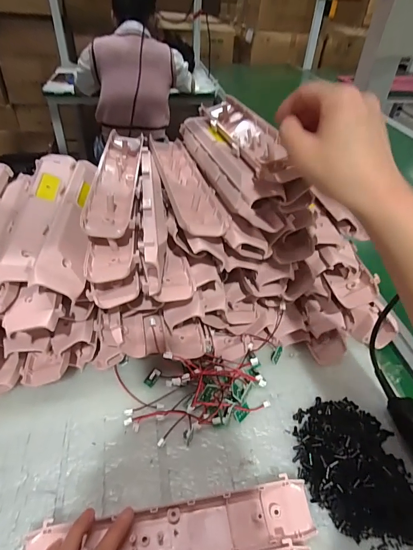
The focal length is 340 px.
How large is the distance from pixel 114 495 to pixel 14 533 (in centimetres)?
9.7

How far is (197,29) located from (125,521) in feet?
7.699

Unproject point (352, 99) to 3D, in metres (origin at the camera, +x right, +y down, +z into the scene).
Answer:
(0.104, -0.125, 0.242)

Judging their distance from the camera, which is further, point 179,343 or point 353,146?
point 179,343

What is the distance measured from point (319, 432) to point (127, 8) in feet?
5.237

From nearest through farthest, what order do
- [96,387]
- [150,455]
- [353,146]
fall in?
[353,146], [150,455], [96,387]

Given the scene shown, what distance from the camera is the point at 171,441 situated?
0.408 meters

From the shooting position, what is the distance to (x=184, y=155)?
1.686ft

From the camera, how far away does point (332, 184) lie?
248mm

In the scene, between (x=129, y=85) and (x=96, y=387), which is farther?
(x=129, y=85)

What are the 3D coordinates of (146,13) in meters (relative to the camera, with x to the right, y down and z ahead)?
(-0.238, -1.043, 1.354)

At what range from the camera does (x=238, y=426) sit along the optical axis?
426 millimetres

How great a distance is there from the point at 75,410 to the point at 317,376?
331mm

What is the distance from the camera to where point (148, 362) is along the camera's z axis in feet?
1.603

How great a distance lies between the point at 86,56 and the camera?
4.524 ft

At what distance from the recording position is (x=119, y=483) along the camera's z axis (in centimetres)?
37.3

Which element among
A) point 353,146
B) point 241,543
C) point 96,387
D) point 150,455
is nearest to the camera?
point 353,146

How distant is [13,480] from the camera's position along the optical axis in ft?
1.214

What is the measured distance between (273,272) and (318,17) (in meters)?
2.262

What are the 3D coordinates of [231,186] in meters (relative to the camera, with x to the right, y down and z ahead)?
(0.029, -0.101, 0.387)

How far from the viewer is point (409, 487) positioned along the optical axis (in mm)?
381

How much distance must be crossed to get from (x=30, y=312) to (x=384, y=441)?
434 millimetres

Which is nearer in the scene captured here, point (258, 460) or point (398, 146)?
point (258, 460)
